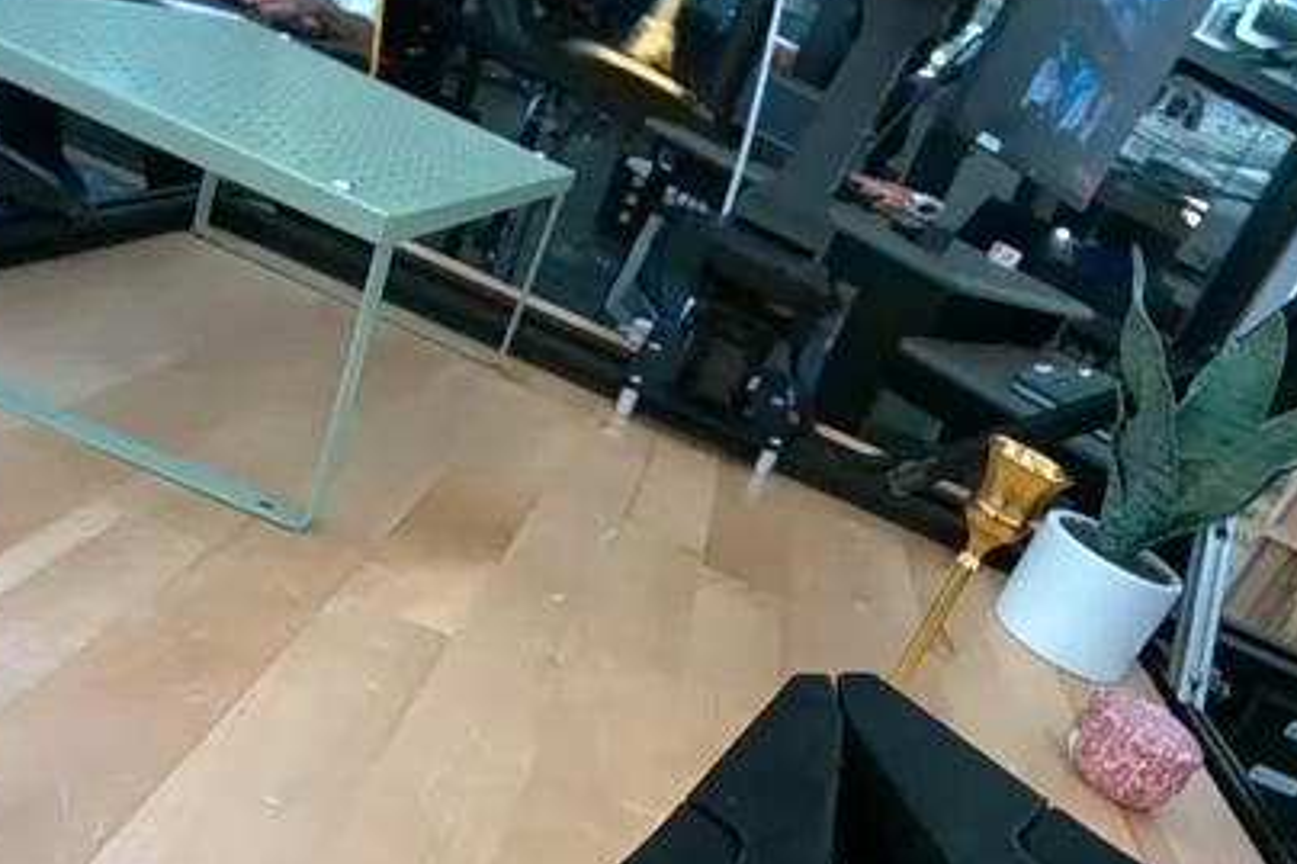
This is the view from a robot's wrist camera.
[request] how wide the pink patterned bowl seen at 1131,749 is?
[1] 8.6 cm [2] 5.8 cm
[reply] 2
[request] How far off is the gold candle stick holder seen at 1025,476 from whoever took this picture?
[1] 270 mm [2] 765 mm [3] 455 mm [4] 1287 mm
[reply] 3
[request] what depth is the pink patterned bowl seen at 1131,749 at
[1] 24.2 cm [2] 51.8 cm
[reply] 2
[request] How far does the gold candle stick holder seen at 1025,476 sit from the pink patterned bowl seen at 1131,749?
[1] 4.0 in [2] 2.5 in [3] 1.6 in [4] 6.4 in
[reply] 4
